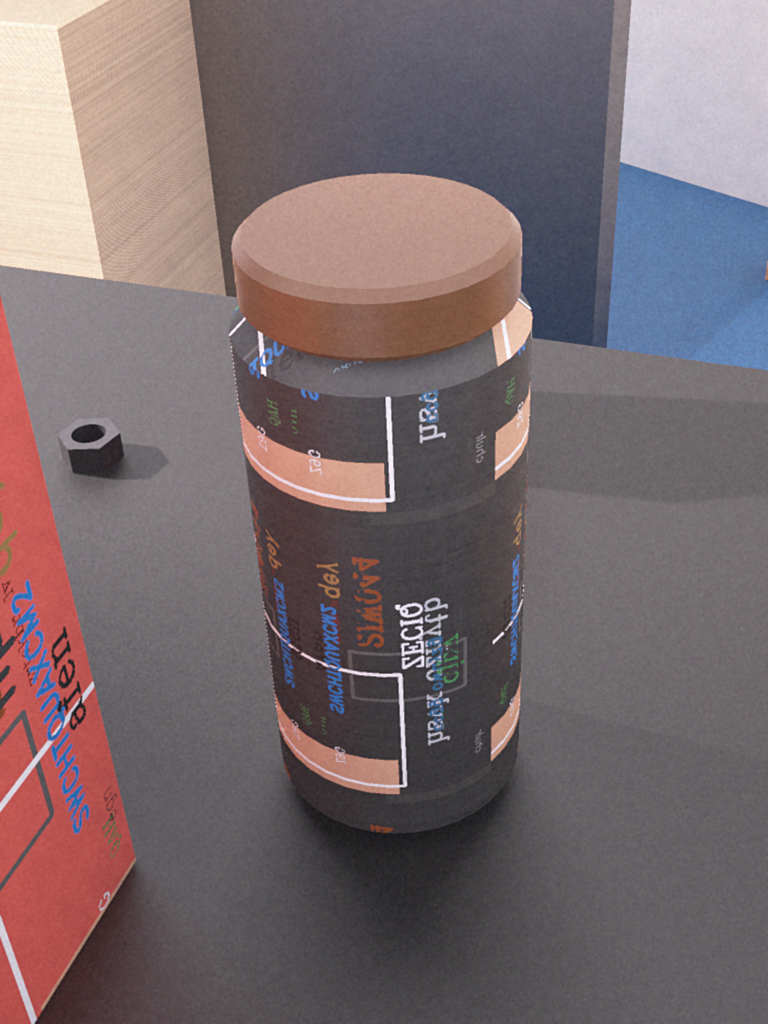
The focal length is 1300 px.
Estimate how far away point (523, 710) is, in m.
0.353
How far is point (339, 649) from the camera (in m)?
0.281
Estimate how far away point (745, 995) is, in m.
0.282
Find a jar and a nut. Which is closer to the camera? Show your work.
Jar: at (388, 488), depth ~ 25.3 cm
Nut: at (91, 445), depth ~ 44.9 cm
Comparison: 25.3 < 44.9
Closer to the camera: jar
